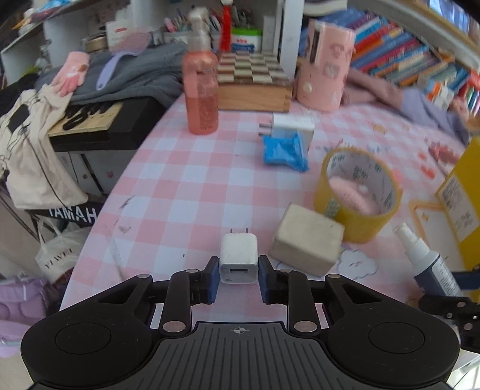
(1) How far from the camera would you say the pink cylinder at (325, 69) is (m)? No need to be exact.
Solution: It's about 0.29 meters away.
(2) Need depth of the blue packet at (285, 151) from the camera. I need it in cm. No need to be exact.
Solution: Roughly 24 centimeters.
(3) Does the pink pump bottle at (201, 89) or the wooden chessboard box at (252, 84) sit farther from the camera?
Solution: The wooden chessboard box is further away.
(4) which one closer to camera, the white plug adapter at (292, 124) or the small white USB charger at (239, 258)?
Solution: the small white USB charger
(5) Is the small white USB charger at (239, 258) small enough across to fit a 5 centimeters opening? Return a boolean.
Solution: True
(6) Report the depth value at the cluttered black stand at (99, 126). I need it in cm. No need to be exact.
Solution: Roughly 29 centimeters.
